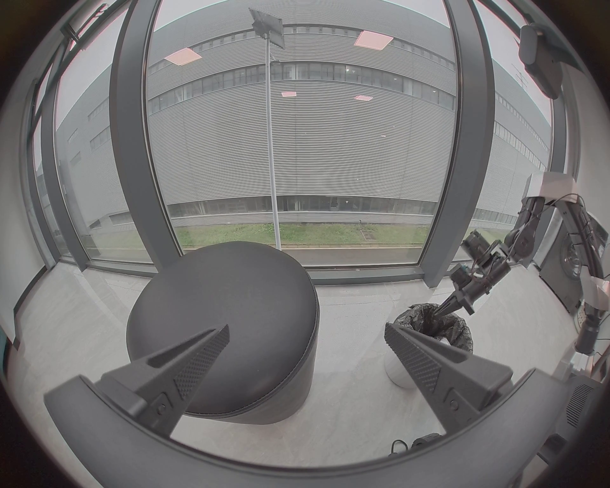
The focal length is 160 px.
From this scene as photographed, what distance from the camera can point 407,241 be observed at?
81.0 centimetres

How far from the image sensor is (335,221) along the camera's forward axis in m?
0.750

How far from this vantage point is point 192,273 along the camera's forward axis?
246mm

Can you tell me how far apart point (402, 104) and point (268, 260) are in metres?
0.756

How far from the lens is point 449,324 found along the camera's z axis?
15.18 inches

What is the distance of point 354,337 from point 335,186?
617mm

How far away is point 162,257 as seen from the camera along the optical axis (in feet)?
2.187

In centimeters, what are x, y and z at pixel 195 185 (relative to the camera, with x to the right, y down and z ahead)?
(-49.8, -26.8, 63.4)

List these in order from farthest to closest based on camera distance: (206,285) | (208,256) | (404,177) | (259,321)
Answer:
(404,177) → (208,256) → (206,285) → (259,321)

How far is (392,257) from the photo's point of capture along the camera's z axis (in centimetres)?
86.4

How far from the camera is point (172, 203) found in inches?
26.26

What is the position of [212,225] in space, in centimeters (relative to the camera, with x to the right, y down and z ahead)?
(-45.8, -9.5, 74.5)

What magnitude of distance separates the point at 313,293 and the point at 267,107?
0.609m

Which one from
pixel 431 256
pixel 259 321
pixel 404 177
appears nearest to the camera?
pixel 259 321

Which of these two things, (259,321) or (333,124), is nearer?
(259,321)

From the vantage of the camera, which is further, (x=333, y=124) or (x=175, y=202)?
(x=175, y=202)

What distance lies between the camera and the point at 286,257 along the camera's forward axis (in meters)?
0.307

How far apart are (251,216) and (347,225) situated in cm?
44.5

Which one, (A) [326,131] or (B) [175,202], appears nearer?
(A) [326,131]

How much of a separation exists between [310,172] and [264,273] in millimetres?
514

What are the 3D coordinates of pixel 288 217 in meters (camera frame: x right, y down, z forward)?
(-0.081, -0.124, 0.738)

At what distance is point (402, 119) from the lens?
503 mm

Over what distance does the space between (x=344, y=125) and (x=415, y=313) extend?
68.5 centimetres
